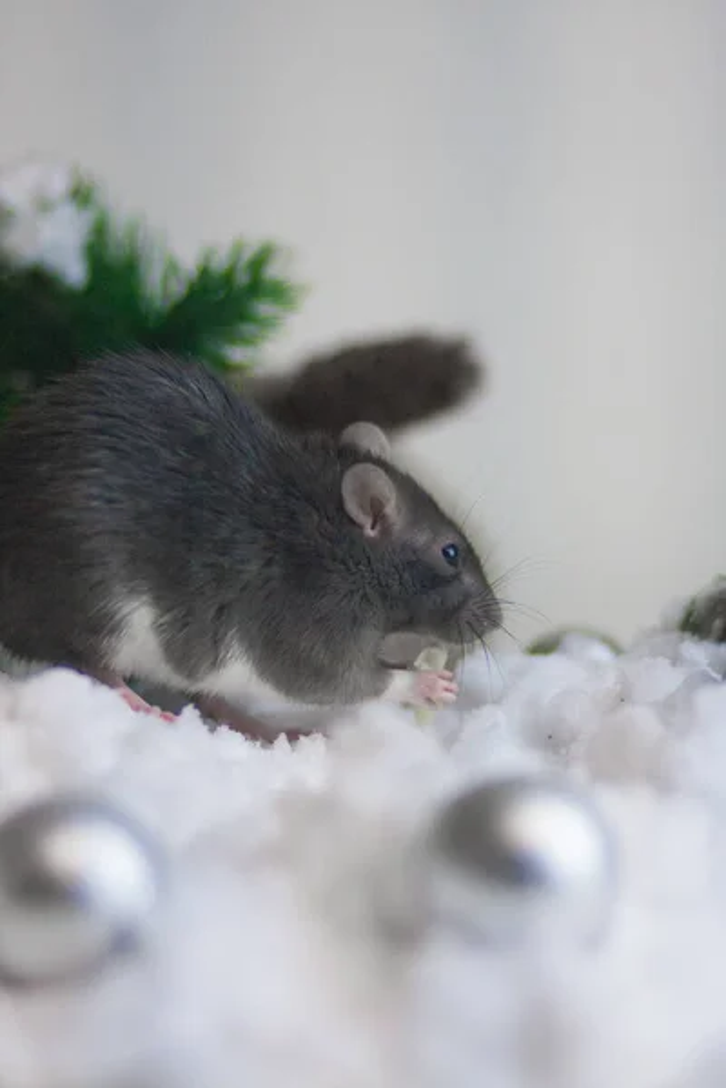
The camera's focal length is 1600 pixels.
**More than 79 centimetres between the camera and the food bit in paw at (432, 670)? Reply YES or NO.**
NO

**Say which is nearer to the lens: the surface at (325, 11) or the small silver bauble at (523, 862). Answer in a sentence.**
Between the surface at (325, 11) and the small silver bauble at (523, 862), the one more in the foreground is the small silver bauble at (523, 862).

**Not the pixel distance, the real one: how far is the small silver bauble at (523, 862) from the food bit in paw at (432, 670)? Answer in a sentence.**
As the crow flies, the small silver bauble at (523, 862) to the food bit in paw at (432, 670) is 14.0 centimetres.

**Which one's further back, the surface at (57, 300) or the surface at (705, 414)? Answer in a sentence.**
Of the surface at (57, 300) and the surface at (705, 414), the one farther from the camera is the surface at (705, 414).

**depth of the surface at (304, 91)
Answer in a sentence.**
From the viewpoint of this photo, the surface at (304, 91) is 46.1 centimetres away.

**What's the 3D distance the surface at (57, 300) to the surface at (304, 91)? Answer in a sentence.**
Measured point to point, the surface at (57, 300) and the surface at (304, 91) are 14.0 centimetres apart.

